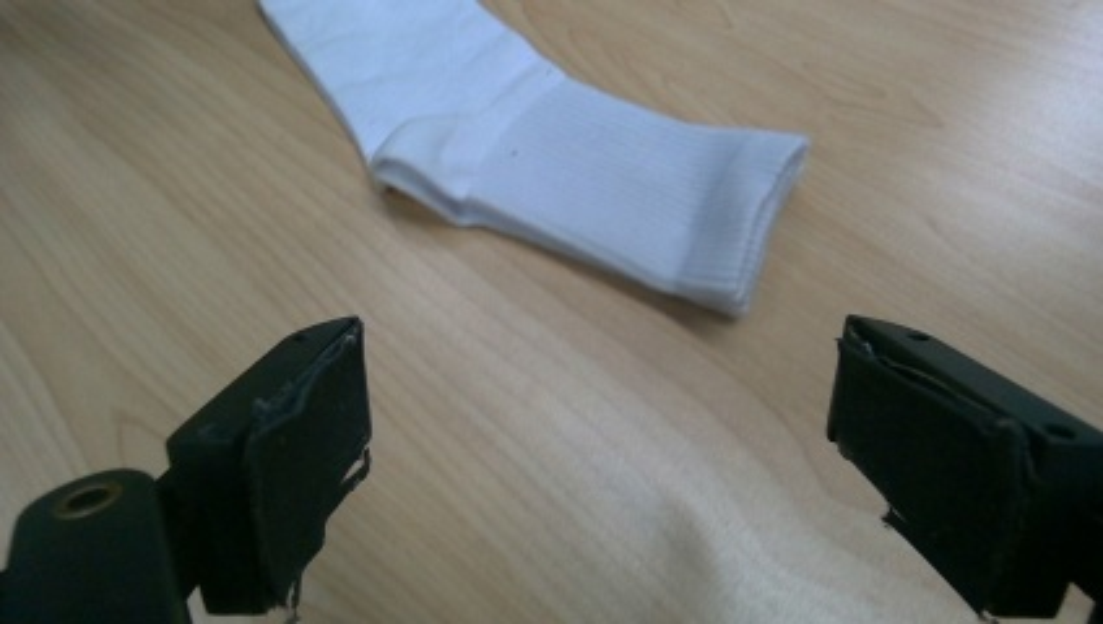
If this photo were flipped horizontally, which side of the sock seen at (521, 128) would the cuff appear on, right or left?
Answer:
Left.
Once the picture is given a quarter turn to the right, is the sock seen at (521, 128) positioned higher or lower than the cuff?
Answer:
Higher.
